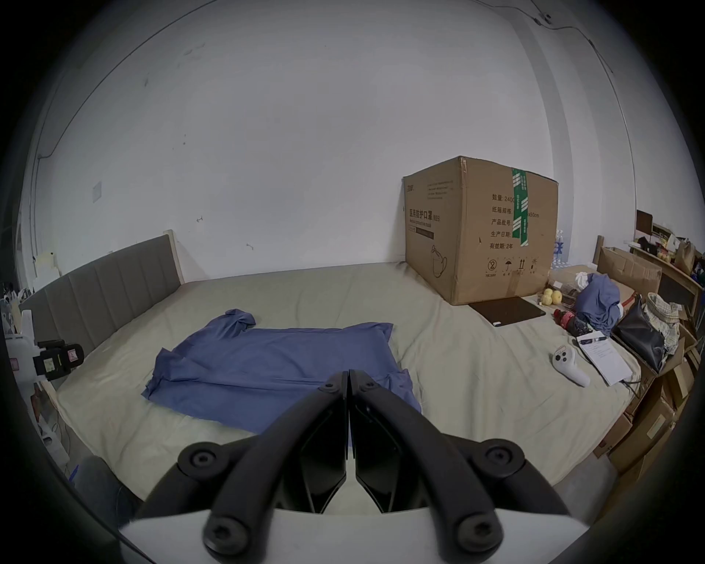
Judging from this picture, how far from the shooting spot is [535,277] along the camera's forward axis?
2.147 ft

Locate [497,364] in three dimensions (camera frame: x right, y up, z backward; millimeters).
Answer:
(336, -189, -385)

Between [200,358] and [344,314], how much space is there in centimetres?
46.1

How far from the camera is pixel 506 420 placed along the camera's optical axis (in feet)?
0.82

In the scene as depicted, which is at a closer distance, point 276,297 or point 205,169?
point 276,297

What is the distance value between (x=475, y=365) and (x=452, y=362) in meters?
0.06

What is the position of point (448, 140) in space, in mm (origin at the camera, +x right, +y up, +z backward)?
(579, 863, -988)

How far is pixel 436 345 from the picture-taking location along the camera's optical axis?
0.48 metres

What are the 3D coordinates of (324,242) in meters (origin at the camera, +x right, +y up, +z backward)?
(-0.161, 0.229, -1.176)

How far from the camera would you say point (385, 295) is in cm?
78.3

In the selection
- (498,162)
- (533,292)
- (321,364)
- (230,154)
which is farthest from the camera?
(498,162)

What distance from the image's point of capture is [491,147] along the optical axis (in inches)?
39.27

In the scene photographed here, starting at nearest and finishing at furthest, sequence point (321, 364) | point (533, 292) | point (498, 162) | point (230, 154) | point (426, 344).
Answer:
point (321, 364) → point (426, 344) → point (533, 292) → point (230, 154) → point (498, 162)

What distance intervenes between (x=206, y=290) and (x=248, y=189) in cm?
61.4

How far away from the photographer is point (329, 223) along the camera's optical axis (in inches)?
44.84

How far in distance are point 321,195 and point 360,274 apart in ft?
1.60

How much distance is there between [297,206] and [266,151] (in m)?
0.38

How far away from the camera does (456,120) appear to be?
93.4 centimetres

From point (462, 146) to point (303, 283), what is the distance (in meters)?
1.25

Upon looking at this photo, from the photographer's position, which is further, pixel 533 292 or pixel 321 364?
pixel 533 292

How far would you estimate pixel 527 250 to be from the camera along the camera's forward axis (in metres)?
0.61

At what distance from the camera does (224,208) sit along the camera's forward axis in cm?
104.6
